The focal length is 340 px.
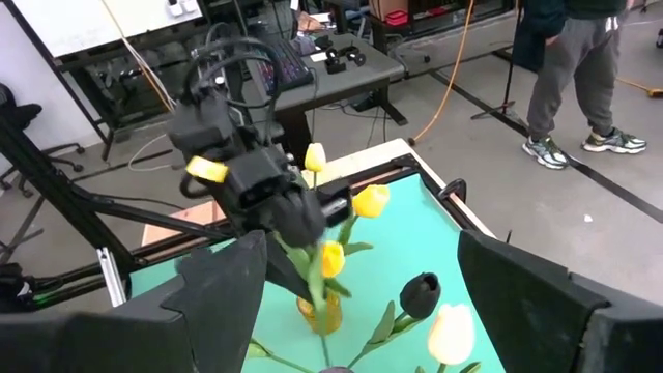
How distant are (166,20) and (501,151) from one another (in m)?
2.766

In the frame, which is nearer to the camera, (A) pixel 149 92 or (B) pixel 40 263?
(B) pixel 40 263

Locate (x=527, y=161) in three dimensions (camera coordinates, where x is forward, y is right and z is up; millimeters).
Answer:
(2064, 1168, 153)

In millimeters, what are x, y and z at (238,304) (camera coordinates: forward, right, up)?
(81, -24, -28)

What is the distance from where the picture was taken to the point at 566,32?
153.9cm

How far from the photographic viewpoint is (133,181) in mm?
2693

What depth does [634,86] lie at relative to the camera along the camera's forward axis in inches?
96.97

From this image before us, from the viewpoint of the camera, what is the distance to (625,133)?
80.50 inches

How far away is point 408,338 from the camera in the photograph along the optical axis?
0.563 m

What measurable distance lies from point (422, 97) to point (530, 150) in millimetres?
1064

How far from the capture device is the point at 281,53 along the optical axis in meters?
1.280

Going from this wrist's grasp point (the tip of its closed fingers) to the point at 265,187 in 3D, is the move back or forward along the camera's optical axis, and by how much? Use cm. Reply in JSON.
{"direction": "forward", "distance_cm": 20.0}

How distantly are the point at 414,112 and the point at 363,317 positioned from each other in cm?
235.4

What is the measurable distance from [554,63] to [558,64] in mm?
19

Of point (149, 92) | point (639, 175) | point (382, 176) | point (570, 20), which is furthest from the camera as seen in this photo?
point (149, 92)

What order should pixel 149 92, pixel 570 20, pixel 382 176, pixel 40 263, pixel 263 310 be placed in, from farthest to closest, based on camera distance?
pixel 149 92, pixel 40 263, pixel 570 20, pixel 382 176, pixel 263 310

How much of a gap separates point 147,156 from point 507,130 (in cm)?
293.3

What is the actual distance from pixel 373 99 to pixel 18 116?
2.989 metres

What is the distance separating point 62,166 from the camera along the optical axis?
3.074 meters

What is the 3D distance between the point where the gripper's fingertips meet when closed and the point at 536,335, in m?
0.051

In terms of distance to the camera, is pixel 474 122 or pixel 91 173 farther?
pixel 91 173

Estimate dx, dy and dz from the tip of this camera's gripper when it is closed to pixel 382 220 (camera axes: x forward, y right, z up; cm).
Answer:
(66.3, 9.1, -6.0)

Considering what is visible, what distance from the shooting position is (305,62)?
1230 millimetres

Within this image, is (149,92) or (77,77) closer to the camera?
(77,77)

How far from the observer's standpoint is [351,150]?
246.9 cm

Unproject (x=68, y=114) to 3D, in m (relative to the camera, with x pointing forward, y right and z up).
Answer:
(3.025, -2.451, 0.650)

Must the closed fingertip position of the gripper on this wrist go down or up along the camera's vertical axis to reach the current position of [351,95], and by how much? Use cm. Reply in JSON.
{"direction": "up", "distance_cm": 30.4}
